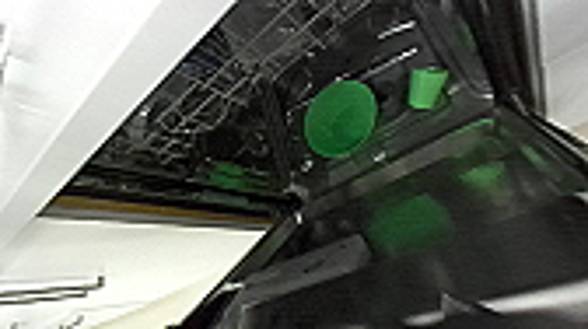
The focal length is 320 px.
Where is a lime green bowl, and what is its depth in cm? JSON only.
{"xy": [341, 120], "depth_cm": 73.4}
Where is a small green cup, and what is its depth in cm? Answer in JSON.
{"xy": [428, 78], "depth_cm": 62.9}
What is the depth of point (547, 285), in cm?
14.8
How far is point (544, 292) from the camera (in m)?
0.147
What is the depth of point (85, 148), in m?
0.302
